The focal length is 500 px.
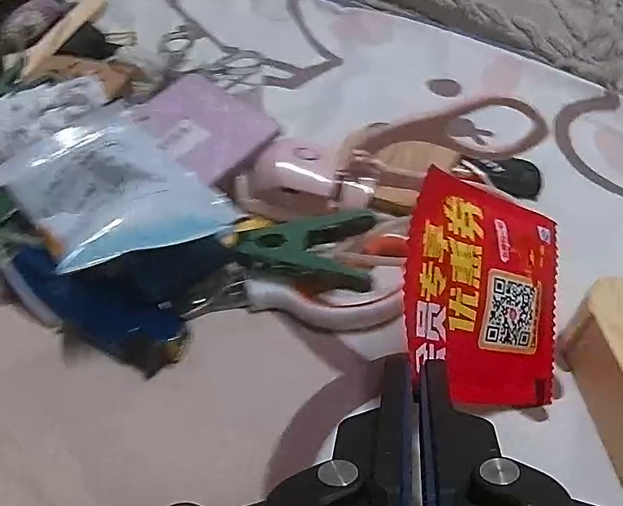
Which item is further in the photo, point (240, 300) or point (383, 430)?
point (240, 300)

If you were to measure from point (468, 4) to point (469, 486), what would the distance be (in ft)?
1.82

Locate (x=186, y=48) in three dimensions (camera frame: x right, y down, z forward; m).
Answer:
(-0.081, -0.122, 0.283)

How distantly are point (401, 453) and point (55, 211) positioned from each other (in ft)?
0.50

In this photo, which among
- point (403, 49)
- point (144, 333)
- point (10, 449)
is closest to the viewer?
point (10, 449)

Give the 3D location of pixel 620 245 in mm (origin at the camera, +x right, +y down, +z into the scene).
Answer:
(155, -3, 220)

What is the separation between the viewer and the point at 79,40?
0.28 metres

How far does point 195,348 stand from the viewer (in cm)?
15.6

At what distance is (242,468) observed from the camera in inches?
4.93

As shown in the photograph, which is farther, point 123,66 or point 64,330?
point 123,66

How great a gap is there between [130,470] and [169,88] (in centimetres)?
17.1

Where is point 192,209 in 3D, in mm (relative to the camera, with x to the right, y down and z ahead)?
(-41, -14, 167)

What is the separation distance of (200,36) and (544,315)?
336 millimetres

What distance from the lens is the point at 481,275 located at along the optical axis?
0.452 ft

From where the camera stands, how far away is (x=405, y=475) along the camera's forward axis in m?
0.08

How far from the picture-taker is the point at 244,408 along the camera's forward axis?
0.14m

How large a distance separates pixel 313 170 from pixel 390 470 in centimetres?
13.7

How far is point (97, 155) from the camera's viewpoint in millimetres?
178

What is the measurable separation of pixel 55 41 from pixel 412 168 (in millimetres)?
258

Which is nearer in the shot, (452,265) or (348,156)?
(452,265)

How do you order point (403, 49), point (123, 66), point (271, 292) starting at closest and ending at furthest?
point (271, 292)
point (123, 66)
point (403, 49)

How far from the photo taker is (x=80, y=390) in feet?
0.45

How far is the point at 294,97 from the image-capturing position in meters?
0.30
